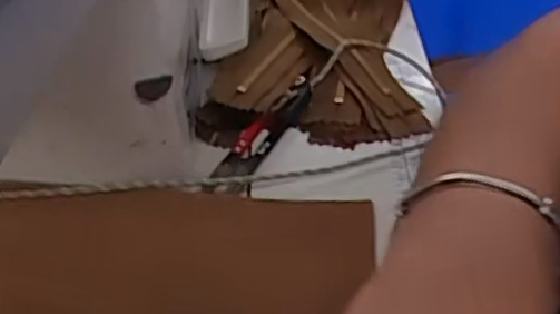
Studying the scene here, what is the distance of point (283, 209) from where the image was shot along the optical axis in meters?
0.368

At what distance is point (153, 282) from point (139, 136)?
6.7 centimetres

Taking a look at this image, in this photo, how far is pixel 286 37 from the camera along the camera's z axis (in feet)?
1.596

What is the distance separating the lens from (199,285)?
0.358 metres

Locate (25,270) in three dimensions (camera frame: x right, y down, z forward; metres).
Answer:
(-0.112, 0.050, 0.344)

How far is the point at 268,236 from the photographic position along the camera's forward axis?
0.363 m

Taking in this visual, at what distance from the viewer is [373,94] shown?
439 millimetres

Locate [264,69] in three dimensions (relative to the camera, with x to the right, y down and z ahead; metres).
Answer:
(-0.009, -0.051, 0.447)

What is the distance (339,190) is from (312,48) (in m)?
0.117

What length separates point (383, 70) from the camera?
1.517ft

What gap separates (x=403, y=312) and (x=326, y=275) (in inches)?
6.10

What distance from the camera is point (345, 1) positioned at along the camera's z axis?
0.537 meters

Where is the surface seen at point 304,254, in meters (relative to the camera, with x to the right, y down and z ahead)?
(0.012, 0.046, 0.363)

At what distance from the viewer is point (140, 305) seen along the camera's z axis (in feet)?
1.162

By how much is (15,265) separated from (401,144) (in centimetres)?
20.2

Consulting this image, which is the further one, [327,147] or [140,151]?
[327,147]

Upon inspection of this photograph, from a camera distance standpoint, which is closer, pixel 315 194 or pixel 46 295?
pixel 46 295

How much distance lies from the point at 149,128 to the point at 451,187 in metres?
0.158

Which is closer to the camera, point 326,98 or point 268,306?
point 268,306

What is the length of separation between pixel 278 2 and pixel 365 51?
8.1 centimetres

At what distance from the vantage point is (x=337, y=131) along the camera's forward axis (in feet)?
1.374
